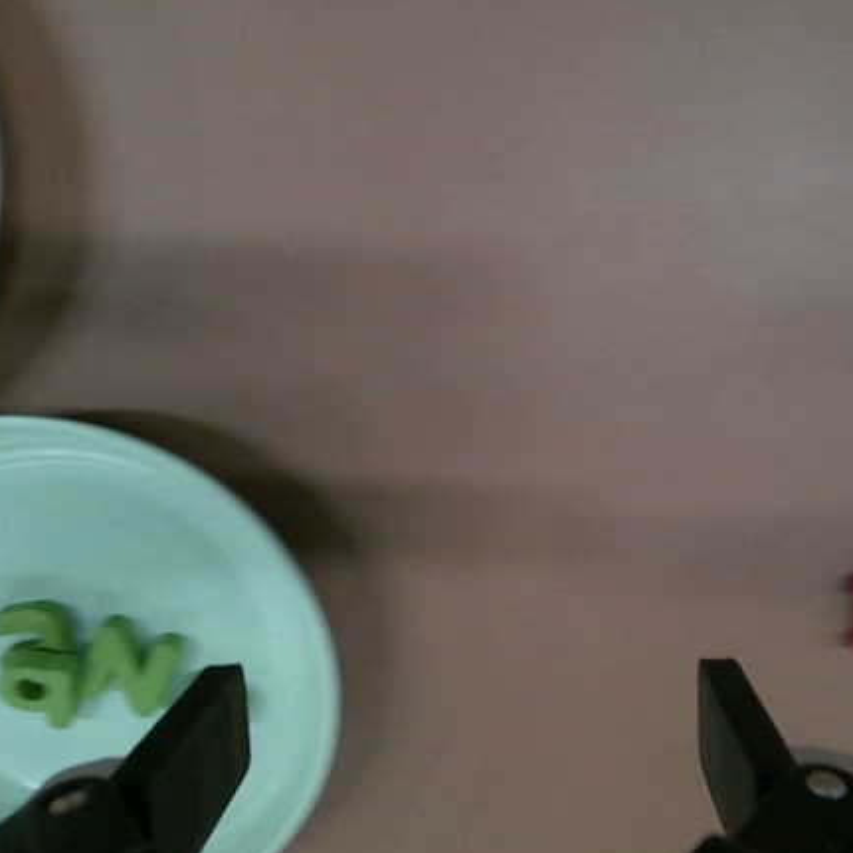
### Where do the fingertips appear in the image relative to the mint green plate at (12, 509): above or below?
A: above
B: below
B

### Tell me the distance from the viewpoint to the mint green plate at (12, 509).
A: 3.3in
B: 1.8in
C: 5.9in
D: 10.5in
D

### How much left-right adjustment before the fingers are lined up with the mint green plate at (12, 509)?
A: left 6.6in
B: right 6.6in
A

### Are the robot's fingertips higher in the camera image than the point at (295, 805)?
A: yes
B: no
A

